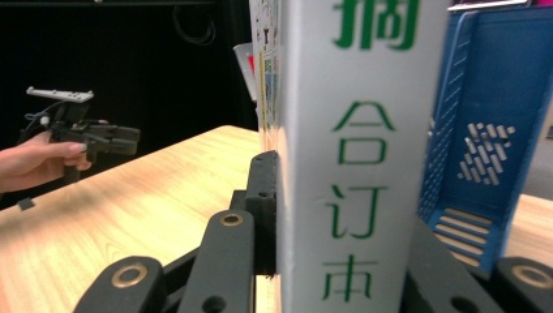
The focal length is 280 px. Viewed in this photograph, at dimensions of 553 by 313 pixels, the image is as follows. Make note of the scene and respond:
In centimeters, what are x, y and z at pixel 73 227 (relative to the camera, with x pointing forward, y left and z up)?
(47.1, 33.8, -11.9)

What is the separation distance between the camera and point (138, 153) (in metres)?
1.617

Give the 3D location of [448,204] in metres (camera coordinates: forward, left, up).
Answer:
(0.434, -0.266, -0.074)

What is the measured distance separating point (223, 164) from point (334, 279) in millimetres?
606

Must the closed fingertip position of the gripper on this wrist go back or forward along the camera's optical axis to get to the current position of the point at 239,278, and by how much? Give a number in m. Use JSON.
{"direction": "back", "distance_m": 0.059}

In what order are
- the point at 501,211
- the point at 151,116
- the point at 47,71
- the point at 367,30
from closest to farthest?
the point at 367,30 → the point at 501,211 → the point at 47,71 → the point at 151,116

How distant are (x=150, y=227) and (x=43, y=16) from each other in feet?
4.093

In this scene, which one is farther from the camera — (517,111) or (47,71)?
(47,71)

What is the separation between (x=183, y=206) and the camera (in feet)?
1.649

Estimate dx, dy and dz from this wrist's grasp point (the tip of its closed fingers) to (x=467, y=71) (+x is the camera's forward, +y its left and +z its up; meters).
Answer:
(0.251, -0.240, 0.117)

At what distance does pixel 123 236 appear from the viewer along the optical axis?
17.30 inches

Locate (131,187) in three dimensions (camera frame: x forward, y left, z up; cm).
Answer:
(58.1, 29.7, -6.3)

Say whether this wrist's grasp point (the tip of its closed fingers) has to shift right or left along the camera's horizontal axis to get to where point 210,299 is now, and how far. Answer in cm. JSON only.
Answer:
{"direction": "left", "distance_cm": 2.0}

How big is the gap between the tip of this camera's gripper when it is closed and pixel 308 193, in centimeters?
6.8

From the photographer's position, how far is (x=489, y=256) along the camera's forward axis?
34.4 centimetres

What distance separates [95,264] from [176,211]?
0.137 m

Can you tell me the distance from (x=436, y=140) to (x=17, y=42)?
152.3cm

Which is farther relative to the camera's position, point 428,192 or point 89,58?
point 89,58

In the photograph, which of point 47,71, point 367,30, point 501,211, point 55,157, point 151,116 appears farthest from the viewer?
point 151,116

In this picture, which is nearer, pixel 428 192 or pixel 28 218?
pixel 428 192

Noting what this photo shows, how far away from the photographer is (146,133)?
1.623 metres

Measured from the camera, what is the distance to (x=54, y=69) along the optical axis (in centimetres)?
124.2

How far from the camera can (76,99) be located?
0.477 m

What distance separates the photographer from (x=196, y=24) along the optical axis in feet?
5.440

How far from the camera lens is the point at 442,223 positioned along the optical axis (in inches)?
15.87

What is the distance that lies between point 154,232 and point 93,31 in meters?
1.293

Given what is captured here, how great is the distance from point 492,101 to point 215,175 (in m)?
0.481
